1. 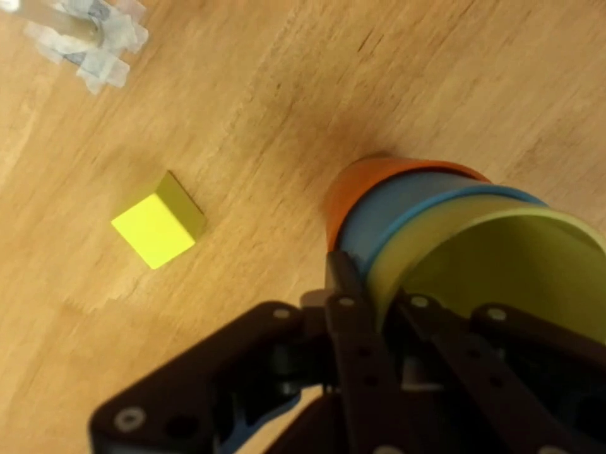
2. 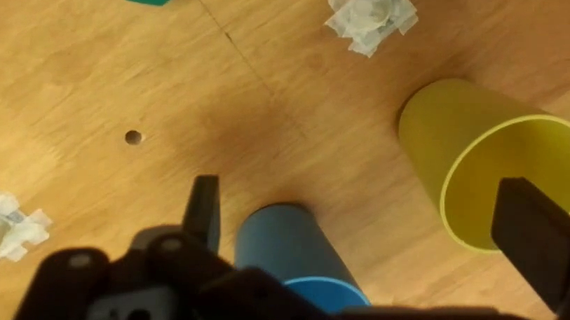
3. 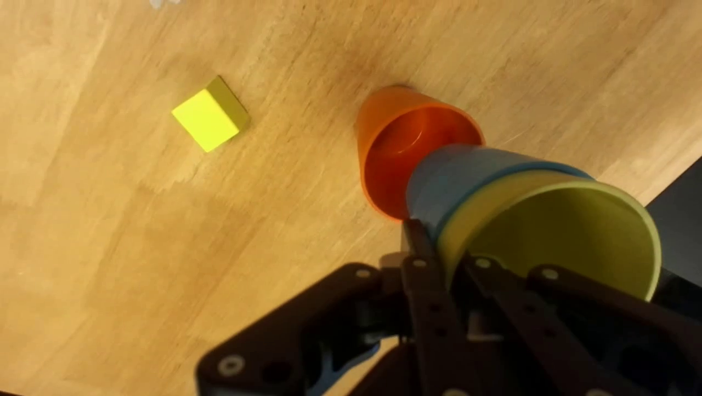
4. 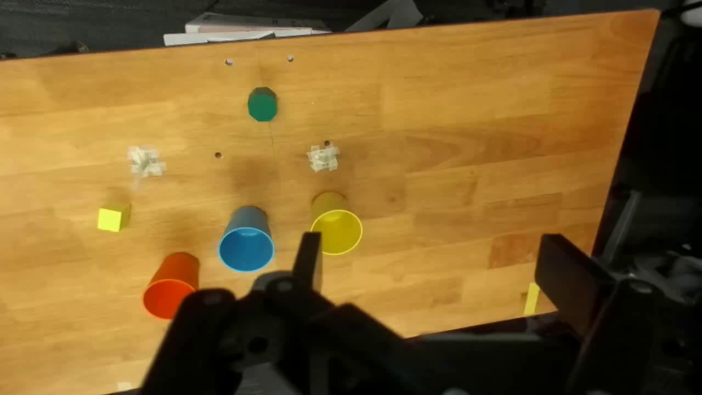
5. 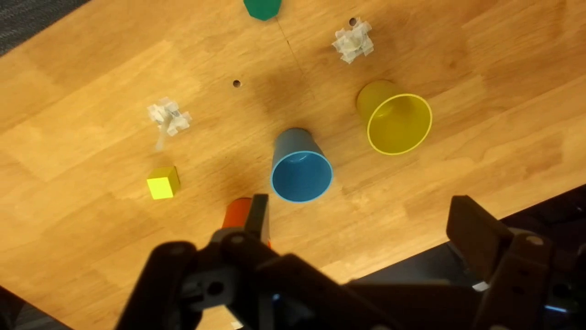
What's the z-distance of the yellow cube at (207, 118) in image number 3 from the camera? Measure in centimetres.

26.0

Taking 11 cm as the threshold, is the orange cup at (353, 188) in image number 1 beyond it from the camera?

Yes

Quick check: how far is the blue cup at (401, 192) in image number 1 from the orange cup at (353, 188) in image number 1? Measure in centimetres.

3.6

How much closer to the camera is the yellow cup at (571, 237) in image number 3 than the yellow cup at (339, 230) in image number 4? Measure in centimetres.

45.4

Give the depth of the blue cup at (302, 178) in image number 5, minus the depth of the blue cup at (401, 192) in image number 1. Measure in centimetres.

28.7

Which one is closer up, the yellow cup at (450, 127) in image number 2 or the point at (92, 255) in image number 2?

point at (92, 255) in image number 2

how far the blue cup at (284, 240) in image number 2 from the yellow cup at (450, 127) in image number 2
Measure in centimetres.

10.8

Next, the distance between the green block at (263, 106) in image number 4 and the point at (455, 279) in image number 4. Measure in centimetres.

49.4

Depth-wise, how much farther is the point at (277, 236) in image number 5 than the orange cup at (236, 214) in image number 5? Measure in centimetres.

9.2

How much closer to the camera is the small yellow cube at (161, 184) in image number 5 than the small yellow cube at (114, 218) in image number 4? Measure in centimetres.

11.6

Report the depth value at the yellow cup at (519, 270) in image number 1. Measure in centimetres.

18.7

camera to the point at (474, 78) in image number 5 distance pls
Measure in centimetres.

46.0

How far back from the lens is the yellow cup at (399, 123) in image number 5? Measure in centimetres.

43.5

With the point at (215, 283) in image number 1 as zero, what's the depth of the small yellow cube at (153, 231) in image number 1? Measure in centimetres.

-5.2

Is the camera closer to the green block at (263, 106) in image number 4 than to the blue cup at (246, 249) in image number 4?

Yes

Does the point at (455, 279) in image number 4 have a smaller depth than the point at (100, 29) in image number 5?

No

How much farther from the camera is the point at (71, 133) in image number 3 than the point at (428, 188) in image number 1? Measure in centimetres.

11.6

